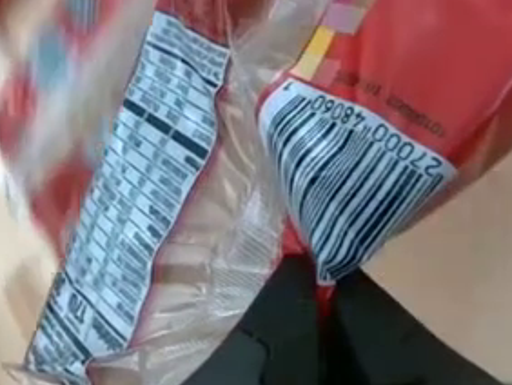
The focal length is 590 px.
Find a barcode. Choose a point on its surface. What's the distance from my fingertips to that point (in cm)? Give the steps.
Where the fingertips would meet: pixel (299, 280), depth ≈ 10.9 cm
Barcode: pixel (362, 177), depth ≈ 9.5 cm
Forward = object depth - fingertip depth = 9.5 - 10.9 = -1.4 cm
Right of the fingertips ≈ 0.9 cm
Down from the fingertips ≈ -1.9 cm
Straight-line distance = √(forward² + right² + down²) = √((-1.4)² + 0.9² + (-1.9)²) = 2.5 cm
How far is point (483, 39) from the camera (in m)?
0.093
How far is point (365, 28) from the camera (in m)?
0.103
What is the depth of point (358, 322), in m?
0.077
